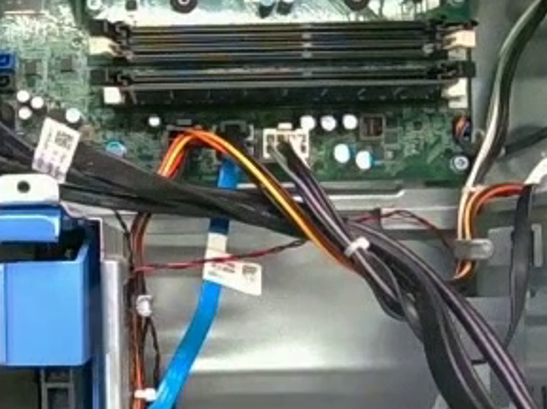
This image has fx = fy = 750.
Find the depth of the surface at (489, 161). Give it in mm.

337mm

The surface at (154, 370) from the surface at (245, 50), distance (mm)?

143mm

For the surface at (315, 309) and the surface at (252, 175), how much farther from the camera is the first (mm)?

67mm

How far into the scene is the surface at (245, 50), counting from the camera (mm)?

330mm

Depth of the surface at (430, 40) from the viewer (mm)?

338mm

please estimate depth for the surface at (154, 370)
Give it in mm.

320mm

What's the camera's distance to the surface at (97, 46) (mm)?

310mm

